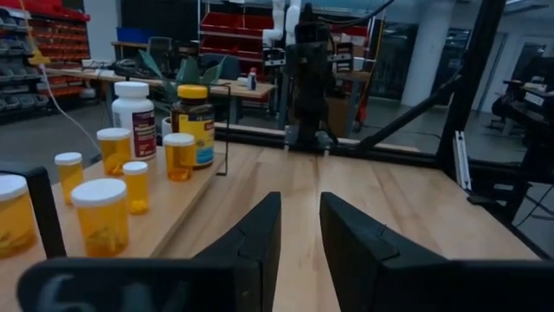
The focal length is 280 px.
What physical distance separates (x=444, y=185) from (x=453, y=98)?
0.735 ft

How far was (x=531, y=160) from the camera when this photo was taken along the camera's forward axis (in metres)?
0.708

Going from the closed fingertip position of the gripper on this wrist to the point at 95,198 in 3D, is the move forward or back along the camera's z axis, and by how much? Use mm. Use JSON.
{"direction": "forward", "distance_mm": 140}

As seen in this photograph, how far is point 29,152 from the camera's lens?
7.877ft

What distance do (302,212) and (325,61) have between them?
1.021 ft

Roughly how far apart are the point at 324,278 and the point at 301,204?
0.582 feet

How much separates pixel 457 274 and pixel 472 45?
786mm

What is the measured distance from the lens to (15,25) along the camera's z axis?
3.175m

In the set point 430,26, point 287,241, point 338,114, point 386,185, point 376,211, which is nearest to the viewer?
point 287,241

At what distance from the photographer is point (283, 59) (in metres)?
0.576

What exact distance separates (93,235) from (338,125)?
2834 mm

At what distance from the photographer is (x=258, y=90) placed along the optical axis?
2518 millimetres

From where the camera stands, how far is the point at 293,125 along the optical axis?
0.786 metres

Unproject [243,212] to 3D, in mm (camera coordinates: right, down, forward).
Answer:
(-57, 87, 454)

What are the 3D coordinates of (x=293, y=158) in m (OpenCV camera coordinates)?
(0.035, -0.002, 0.717)

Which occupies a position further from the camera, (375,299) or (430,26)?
(430,26)

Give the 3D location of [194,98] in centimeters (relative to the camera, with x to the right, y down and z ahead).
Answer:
(-13.7, -9.7, 45.2)

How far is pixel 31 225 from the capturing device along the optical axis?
0.253m

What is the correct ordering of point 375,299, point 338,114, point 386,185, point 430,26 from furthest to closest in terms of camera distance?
point 430,26
point 338,114
point 386,185
point 375,299

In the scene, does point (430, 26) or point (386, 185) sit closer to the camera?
point (386, 185)

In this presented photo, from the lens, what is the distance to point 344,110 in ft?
9.473

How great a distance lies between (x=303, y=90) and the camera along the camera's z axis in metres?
0.692

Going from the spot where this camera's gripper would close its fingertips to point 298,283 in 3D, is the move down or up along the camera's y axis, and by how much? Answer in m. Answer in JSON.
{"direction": "down", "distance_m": 0.125}

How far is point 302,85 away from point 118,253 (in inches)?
21.08

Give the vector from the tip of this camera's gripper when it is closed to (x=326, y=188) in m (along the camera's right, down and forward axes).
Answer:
(0.087, 0.041, 0.462)

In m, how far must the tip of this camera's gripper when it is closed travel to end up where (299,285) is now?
0.244

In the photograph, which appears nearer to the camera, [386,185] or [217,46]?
[386,185]
